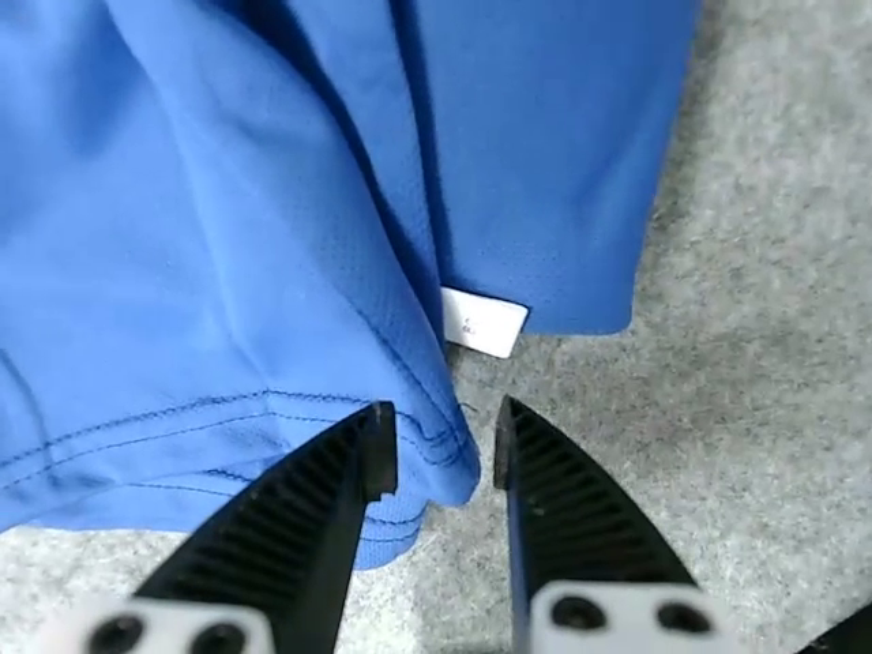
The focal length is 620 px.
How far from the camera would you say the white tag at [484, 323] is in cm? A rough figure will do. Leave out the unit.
14

